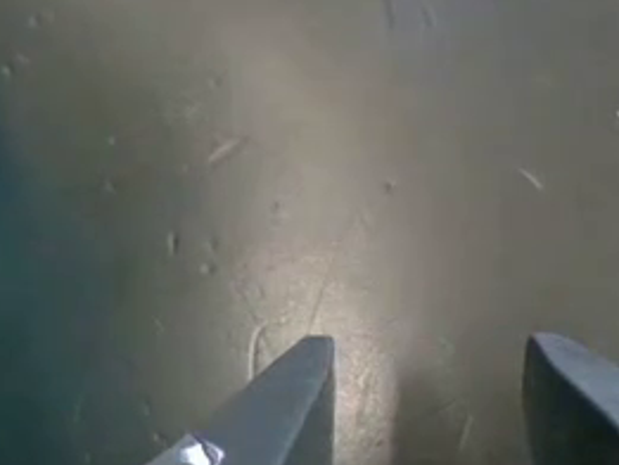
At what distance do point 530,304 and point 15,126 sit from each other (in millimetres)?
131

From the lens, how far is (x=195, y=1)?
0.198 metres

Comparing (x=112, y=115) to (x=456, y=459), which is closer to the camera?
(x=456, y=459)

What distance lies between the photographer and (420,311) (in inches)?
6.41

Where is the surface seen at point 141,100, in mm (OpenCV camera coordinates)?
(-40, -32, 192)

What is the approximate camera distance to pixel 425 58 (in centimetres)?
17.9

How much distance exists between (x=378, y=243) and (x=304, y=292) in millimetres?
19

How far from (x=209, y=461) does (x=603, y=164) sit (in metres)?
0.123

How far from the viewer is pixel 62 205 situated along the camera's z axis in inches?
7.39

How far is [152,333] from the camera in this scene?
0.174 m

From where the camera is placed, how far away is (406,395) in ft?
0.521

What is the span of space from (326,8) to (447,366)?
0.299 feet

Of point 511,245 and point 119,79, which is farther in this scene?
point 119,79

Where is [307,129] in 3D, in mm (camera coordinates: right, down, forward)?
(0, -24, 181)

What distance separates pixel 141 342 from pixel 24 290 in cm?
3.2

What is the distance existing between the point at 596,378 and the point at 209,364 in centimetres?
10.0

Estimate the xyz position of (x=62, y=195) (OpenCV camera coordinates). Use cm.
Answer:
(-5.8, -0.9, 18.9)

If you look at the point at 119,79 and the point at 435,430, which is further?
the point at 119,79

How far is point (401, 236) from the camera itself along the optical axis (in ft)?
0.552

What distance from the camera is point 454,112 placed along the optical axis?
6.84 inches

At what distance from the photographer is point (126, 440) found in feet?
0.552
